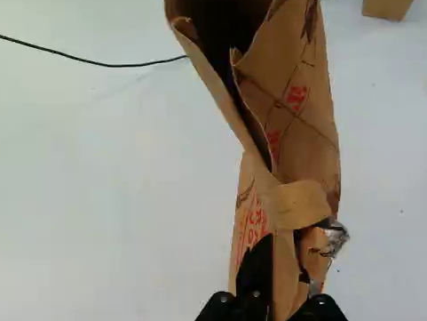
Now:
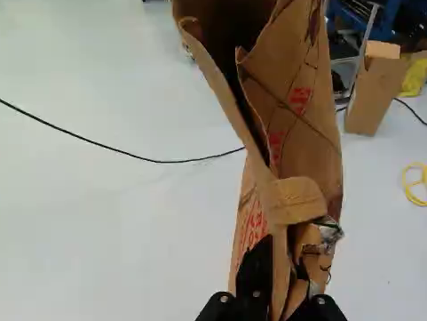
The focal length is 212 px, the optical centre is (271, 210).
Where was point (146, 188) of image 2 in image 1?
[102, 104]
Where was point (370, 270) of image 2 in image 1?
[382, 198]
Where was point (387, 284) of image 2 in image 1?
[399, 214]
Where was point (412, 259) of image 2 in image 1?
out of view
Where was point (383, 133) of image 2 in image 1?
[416, 17]
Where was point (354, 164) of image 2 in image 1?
[374, 62]
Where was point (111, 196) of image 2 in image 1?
[61, 117]
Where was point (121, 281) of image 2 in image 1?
[93, 219]
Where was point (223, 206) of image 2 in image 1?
[203, 125]
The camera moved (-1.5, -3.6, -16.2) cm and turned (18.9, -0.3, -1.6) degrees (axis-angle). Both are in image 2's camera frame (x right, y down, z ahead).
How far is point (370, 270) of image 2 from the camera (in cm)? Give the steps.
Match in image 1: (382, 198)
Lens distortion: small
Corrected for the turn = (382, 198) rotated by (-18.9, 0.3, 1.6) degrees = (387, 273)
Shift in x = 387 - 370 = 17 px
Pixels from centre = 387 - 271 = 116 px
Depth = (focal length * move right - pixels from centre * move ahead) / shift = (212 * (-1.5) - 116 * (-16.2)) / 17 = (-318 - (-1879.2)) / 17 = 1561.2 / 17 = 91.8 cm
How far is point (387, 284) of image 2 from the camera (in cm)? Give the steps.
Match in image 1: (399, 214)
Lens distortion: small
Corrected for the turn = (399, 214) rotated by (-18.9, 0.3, 1.6) degrees = (408, 291)
Shift in x = 408 - 387 = 21 px
Pixels from centre = 408 - 271 = 137 px
Depth = (focal length * move right - pixels from centre * move ahead) / shift = (212 * (-1.5) - 137 * (-16.2)) / 21 = (-318 - (-2219.4)) / 21 = 1901.4 / 21 = 90.5 cm
